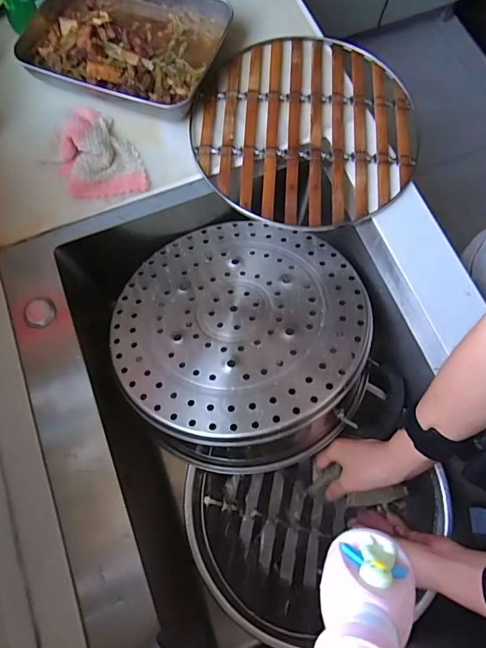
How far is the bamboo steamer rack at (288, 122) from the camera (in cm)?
57.1
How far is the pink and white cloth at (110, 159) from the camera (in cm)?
54.6
